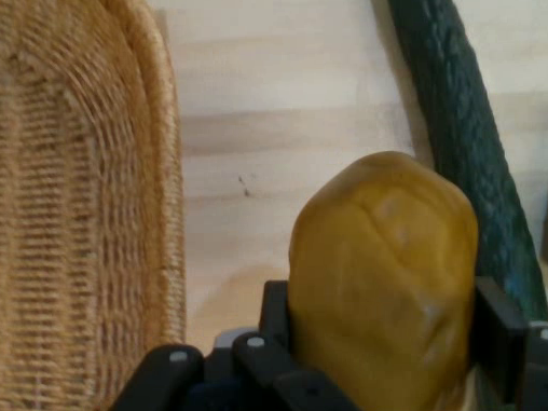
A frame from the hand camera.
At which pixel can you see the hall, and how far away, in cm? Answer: I can't spot any hall.
I want the one farther from the camera, the spot at (x=170, y=72) or the spot at (x=337, y=125). Answer: the spot at (x=337, y=125)
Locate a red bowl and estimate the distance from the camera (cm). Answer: No red bowl in view, so I can't say.
Estimate depth: the cucumber at (x=455, y=123). Report lengths in cm. Answer: 34.9cm
